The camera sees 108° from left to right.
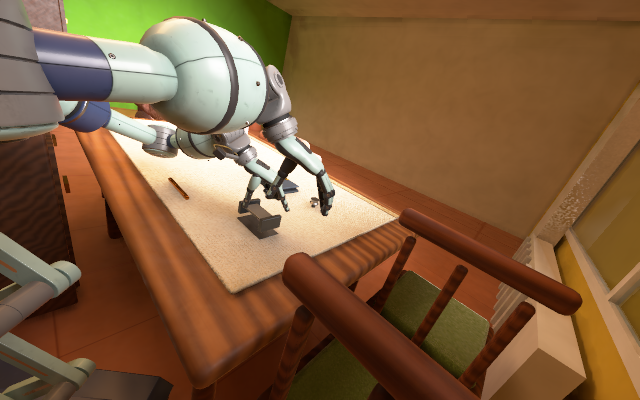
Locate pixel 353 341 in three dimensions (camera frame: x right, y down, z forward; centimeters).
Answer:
(4.1, 17.4, 28.9)

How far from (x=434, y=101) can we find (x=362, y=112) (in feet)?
4.844

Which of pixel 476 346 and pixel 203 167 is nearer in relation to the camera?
pixel 476 346

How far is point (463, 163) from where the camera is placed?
13.179ft

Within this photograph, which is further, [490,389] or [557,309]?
[490,389]

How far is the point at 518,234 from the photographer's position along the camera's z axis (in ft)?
12.000

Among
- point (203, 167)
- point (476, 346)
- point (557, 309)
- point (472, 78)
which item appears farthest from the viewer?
point (472, 78)

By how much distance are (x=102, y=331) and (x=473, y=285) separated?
2578 mm

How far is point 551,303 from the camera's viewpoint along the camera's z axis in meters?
0.509

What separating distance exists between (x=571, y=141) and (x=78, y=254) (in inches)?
205.36

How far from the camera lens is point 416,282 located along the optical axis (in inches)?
40.97

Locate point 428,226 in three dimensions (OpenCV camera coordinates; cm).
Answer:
(30.5, 7.4, 66.0)

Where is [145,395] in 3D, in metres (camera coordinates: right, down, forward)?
(-0.575, 0.644, 0.774)

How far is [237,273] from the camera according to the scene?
1.721 ft

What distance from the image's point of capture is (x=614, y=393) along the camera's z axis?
2.365 ft

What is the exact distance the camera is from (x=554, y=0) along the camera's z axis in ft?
9.011

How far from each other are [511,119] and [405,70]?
1987mm

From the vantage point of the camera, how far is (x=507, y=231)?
12.281ft

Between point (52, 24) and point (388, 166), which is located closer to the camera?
point (52, 24)

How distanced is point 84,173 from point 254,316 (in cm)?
264.7

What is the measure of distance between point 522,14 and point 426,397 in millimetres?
4818

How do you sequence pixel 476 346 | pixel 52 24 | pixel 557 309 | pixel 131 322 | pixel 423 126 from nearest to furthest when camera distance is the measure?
pixel 557 309 < pixel 476 346 < pixel 131 322 < pixel 52 24 < pixel 423 126

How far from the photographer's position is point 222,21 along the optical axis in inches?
199.78
